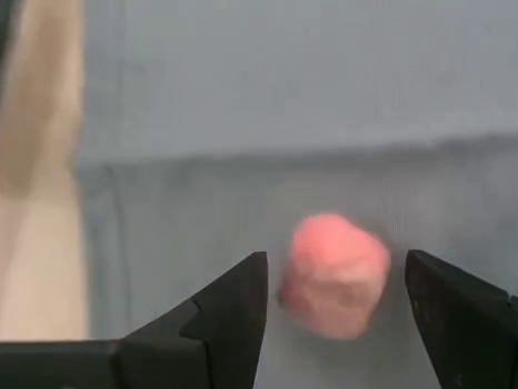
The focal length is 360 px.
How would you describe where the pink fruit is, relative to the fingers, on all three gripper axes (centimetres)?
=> left 0.1 / down 0.1 / back 0.5
